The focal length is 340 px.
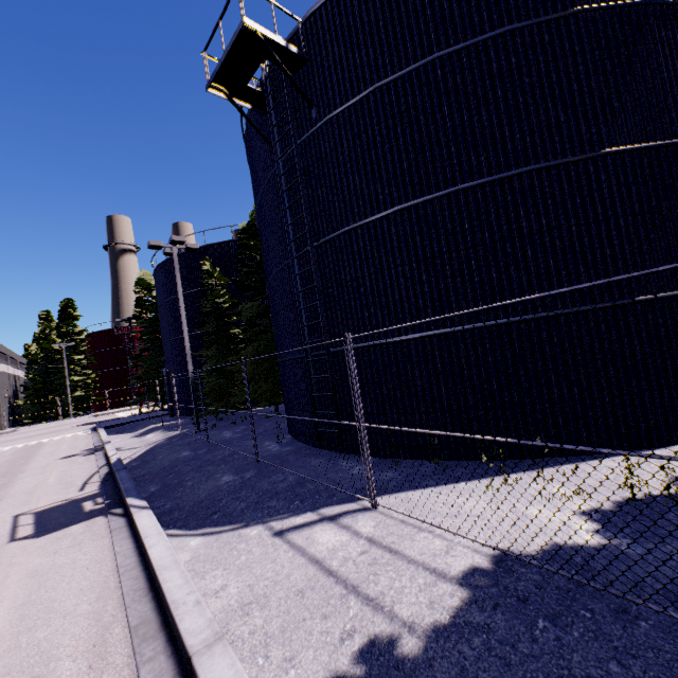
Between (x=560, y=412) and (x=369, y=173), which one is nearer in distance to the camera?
(x=560, y=412)

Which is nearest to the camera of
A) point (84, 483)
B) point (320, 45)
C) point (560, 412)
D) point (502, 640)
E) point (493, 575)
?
point (502, 640)

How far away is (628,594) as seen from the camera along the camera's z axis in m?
3.36

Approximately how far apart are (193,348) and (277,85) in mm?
19366

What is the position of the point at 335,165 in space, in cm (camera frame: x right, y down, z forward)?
(-10, -465, 911)

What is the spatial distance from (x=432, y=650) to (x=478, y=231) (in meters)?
7.15

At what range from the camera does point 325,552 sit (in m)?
5.14

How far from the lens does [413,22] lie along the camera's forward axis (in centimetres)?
792

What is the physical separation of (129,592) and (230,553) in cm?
152

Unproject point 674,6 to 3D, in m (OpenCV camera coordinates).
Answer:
(7.23, -7.16, 7.31)

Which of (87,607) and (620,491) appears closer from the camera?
(87,607)

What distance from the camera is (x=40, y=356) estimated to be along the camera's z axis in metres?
47.1

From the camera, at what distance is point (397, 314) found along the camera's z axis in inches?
327

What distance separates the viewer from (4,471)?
15609 mm

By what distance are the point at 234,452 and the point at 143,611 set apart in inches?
299

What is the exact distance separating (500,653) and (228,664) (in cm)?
245

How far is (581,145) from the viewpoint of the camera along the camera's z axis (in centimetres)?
705

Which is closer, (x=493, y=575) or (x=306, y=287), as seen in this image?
(x=493, y=575)

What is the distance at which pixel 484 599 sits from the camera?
3633 millimetres

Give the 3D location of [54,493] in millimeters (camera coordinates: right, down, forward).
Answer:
(-9007, 4881, 10734)

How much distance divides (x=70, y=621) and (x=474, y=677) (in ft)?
16.4

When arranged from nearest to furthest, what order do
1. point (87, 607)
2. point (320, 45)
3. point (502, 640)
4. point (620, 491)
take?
1. point (502, 640)
2. point (87, 607)
3. point (620, 491)
4. point (320, 45)

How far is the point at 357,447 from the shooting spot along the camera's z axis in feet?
30.5
